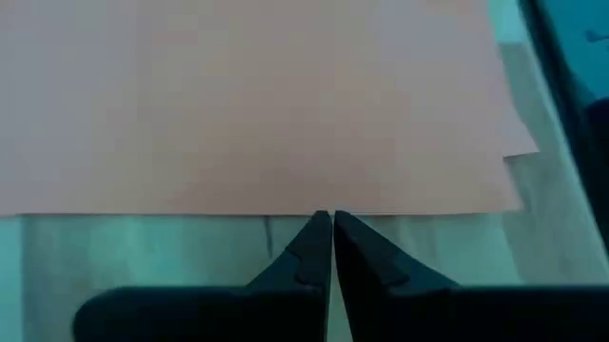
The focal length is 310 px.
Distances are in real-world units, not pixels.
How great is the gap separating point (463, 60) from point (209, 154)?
126 millimetres

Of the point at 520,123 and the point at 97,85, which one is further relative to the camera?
the point at 520,123

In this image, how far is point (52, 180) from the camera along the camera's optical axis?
0.323ft

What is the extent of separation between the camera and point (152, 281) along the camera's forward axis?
9.8 centimetres

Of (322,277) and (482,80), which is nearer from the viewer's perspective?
(322,277)

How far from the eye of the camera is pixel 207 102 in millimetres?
117

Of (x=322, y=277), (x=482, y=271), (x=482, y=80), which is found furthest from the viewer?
(x=482, y=80)

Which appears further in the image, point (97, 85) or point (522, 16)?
point (522, 16)

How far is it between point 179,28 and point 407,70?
0.324 ft

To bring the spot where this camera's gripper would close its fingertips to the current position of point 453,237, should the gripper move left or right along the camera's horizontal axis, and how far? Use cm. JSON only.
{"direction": "right", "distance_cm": 4.9}

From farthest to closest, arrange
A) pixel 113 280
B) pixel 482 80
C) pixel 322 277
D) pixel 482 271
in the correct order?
pixel 482 80
pixel 482 271
pixel 113 280
pixel 322 277

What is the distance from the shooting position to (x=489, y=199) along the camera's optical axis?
0.13 meters

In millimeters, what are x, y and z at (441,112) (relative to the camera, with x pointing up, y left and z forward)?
(28, -60, 138)

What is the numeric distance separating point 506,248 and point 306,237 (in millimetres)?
97

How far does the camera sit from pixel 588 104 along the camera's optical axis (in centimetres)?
15.5

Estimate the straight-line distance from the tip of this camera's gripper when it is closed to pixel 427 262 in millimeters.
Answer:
41

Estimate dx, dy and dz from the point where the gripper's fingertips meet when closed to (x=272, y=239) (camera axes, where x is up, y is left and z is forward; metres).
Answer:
(-0.004, 0.022, 0.000)

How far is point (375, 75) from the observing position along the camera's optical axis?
0.446ft

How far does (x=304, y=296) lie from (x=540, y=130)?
0.541 feet

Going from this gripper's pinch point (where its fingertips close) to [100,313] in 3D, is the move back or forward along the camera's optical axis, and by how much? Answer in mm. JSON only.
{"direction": "back", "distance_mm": 75}

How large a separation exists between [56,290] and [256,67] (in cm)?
10.1

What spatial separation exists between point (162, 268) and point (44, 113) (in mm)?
66

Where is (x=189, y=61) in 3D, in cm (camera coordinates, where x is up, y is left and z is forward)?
(4.4, 4.6, 11.9)

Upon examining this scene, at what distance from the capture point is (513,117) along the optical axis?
146mm

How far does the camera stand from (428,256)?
0.12m

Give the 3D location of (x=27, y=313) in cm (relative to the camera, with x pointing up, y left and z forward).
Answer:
(-4.0, 8.1, 8.8)

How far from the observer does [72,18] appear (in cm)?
11.1
